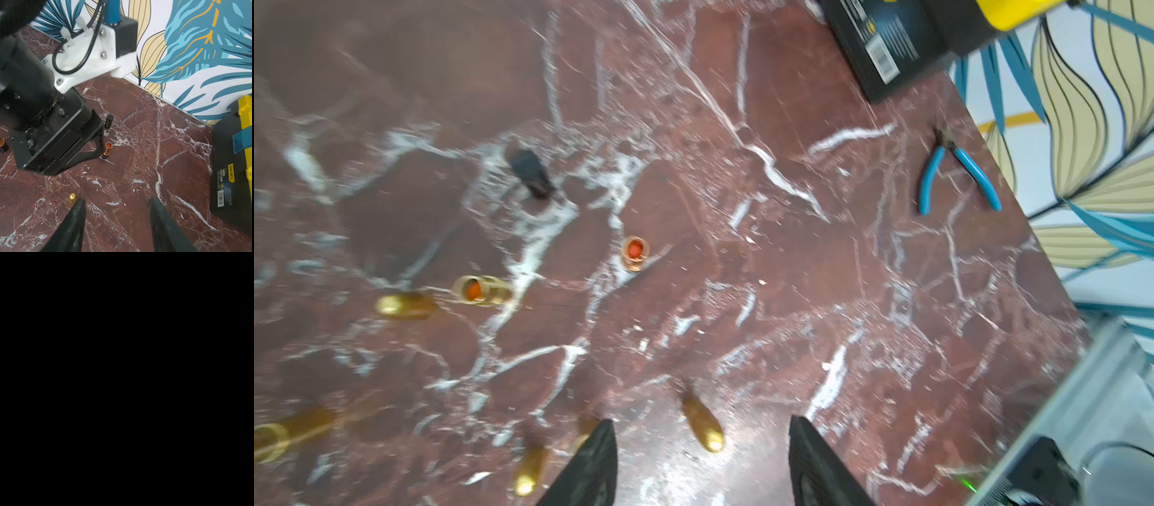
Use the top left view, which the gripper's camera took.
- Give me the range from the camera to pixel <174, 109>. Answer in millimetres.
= 595
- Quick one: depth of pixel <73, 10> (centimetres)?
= 53.3
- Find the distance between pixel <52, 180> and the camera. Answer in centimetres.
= 32.7
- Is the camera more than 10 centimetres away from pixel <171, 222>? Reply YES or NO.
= NO.
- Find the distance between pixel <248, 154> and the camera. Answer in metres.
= 0.366
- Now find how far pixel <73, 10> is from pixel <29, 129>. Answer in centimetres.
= 61.1
